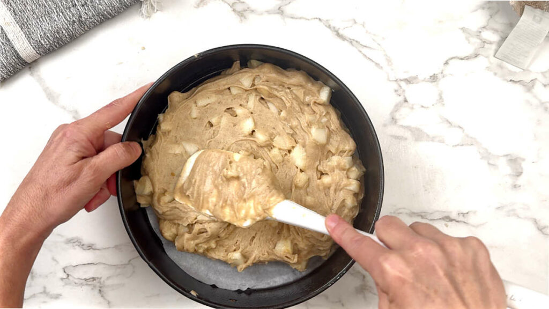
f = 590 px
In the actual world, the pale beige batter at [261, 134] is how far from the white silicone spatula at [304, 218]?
0.092m or so.
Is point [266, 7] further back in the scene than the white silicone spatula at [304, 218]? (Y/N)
Y
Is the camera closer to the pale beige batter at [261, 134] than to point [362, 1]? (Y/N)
Y
